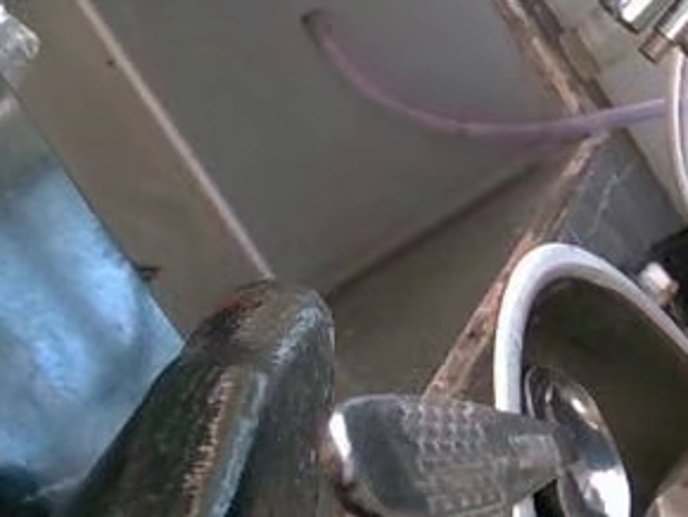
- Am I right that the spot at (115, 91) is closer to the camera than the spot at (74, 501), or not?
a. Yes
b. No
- b
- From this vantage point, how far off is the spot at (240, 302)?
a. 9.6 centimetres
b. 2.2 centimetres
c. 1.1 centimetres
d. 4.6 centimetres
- a
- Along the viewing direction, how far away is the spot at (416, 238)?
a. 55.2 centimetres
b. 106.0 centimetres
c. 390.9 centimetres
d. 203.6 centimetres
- a
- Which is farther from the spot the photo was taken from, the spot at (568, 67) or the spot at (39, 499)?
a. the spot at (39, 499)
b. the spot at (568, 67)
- b
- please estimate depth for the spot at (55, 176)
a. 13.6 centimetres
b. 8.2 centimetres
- a
